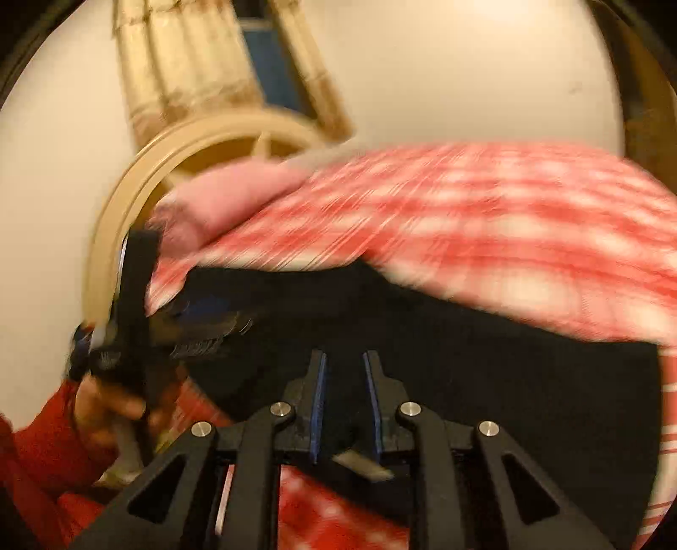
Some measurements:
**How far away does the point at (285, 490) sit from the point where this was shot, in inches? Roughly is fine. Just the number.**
6

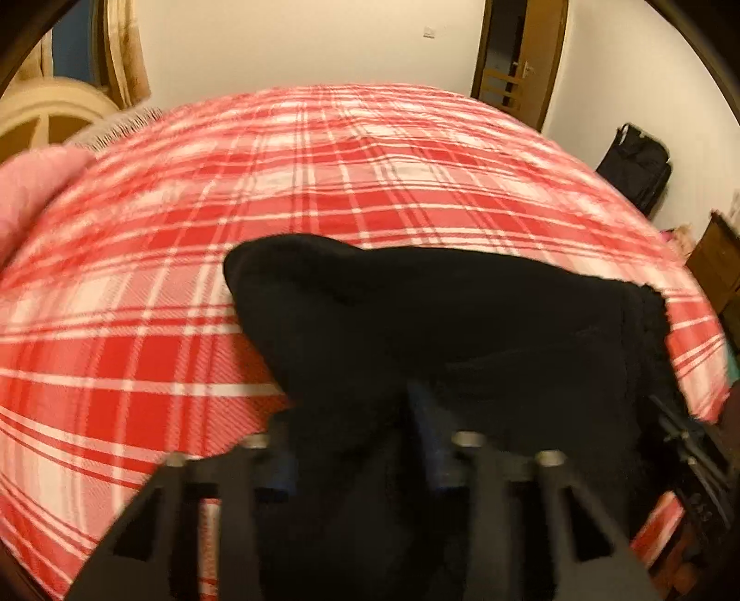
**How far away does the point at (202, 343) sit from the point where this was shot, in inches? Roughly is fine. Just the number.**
6

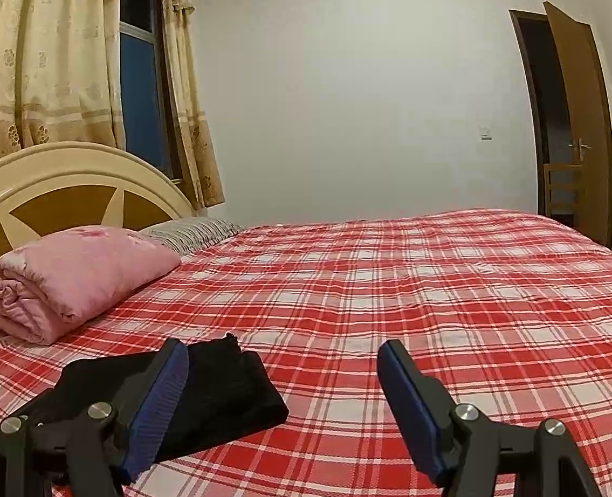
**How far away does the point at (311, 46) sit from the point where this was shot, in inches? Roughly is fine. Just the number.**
87

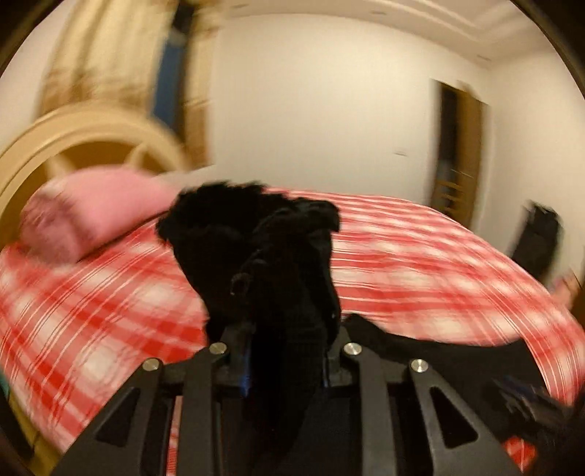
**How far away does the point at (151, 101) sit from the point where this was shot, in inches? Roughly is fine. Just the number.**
44

